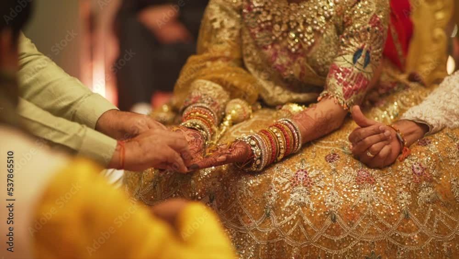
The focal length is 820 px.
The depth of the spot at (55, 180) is 1.28 m.
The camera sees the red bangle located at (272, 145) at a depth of 1.81 m.
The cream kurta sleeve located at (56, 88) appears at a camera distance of 1.65 m.
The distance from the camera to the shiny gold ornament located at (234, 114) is 2.03 m.
